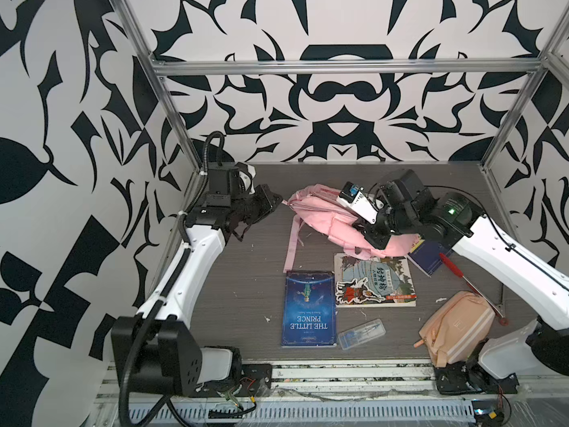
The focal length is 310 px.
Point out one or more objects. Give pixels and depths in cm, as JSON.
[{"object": "peach pink pencil case", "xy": [452, 324], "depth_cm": 82.9}, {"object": "aluminium frame crossbar", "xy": [157, 67], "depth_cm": 94.7}, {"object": "red pen", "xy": [503, 320], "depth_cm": 84.0}]
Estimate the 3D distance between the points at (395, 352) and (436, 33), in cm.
90.2
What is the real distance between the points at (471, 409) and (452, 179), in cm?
77.4
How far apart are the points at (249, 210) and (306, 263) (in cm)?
34.2
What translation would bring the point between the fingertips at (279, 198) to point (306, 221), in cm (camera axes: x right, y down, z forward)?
7.9, 5.3, -8.6
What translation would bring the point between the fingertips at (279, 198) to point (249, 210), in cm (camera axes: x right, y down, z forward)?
-4.7, 2.4, -12.9
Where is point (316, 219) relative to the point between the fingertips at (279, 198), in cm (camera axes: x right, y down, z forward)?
10.4, 4.7, -9.8
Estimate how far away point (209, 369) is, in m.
0.562
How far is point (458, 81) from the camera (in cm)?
102.8
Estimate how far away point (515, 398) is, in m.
0.718
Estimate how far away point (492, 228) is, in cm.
47.1
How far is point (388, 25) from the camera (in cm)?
88.7
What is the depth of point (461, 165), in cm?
126.0
